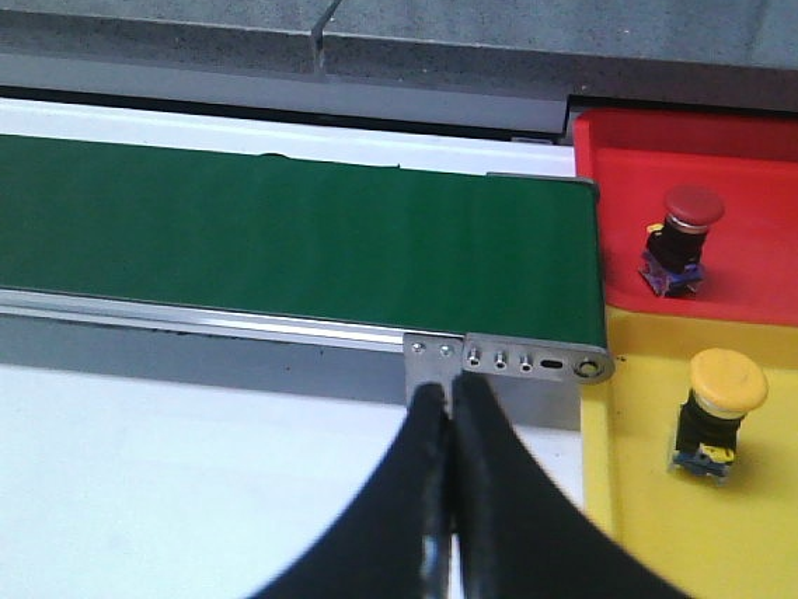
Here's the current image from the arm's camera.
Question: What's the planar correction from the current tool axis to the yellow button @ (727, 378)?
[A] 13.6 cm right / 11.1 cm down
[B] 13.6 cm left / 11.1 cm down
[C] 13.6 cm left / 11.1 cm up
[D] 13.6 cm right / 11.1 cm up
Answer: [A] 13.6 cm right / 11.1 cm down

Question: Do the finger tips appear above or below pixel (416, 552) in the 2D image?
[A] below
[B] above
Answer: [B] above

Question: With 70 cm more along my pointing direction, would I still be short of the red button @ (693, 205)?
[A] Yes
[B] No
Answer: [B] No

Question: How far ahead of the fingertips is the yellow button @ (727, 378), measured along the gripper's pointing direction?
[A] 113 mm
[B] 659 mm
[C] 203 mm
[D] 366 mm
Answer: [C] 203 mm

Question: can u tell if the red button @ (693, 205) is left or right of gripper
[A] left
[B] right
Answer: [B] right

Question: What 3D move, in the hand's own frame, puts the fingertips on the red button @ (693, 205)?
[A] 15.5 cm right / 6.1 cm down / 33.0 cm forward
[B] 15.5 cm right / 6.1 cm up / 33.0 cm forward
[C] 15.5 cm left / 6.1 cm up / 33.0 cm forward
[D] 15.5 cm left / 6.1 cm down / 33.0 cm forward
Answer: [A] 15.5 cm right / 6.1 cm down / 33.0 cm forward

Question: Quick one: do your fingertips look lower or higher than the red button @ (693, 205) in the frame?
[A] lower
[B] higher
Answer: [A] lower

